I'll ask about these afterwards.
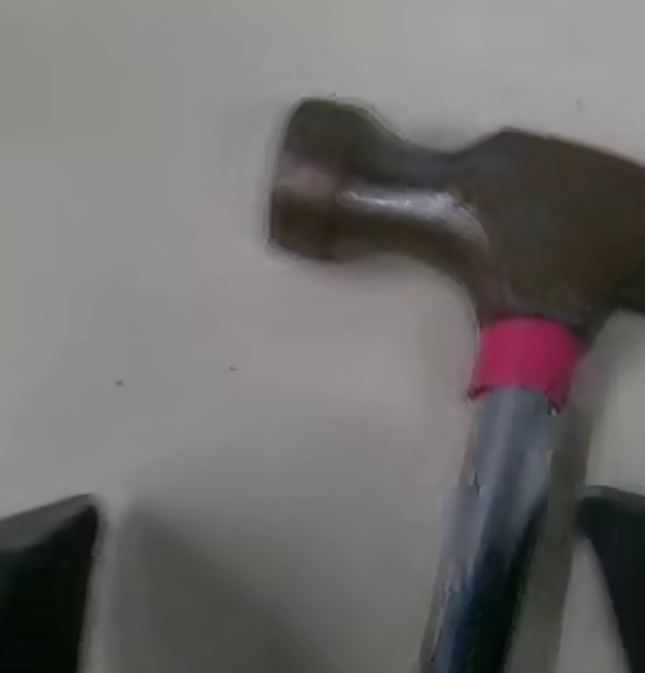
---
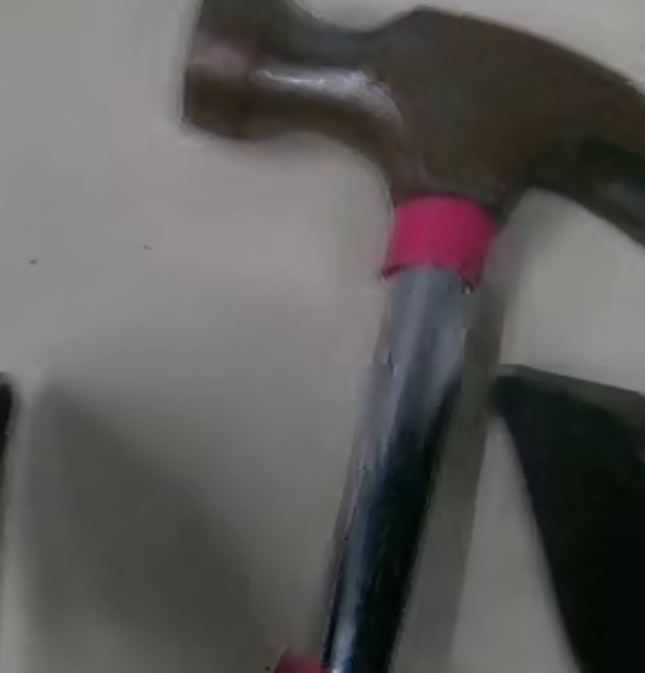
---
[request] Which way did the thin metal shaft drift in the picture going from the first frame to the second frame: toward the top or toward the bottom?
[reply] toward the top
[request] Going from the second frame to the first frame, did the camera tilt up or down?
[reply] up
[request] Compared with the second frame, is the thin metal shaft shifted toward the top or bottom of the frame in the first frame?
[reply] bottom
